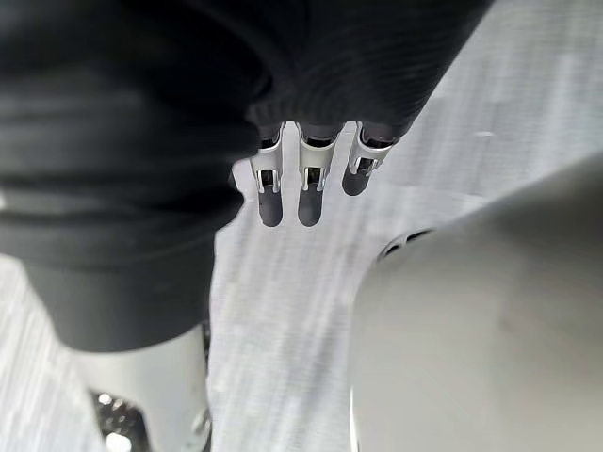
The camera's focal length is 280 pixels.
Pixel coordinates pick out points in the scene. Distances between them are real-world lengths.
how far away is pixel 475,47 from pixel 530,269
Approximately 56.7 cm.
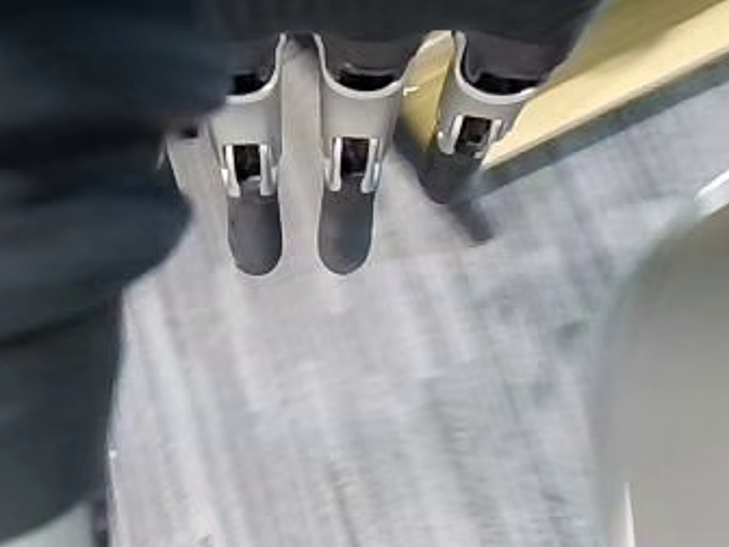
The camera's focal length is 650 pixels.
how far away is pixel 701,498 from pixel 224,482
Approximately 58.4 cm.
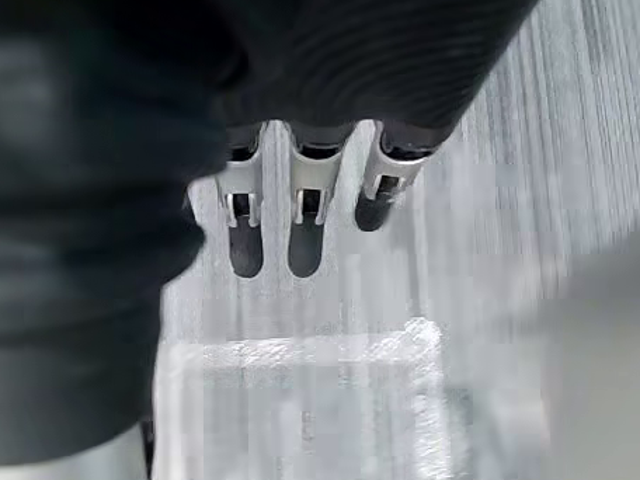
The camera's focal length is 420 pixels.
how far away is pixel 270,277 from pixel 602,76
Approximately 46.7 cm.
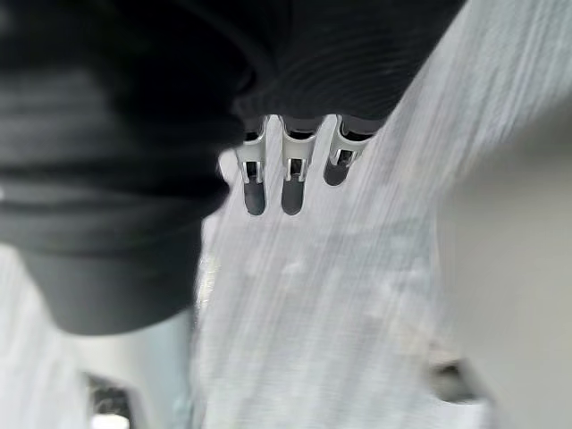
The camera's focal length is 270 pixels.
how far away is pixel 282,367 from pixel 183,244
Approximately 58.4 cm.
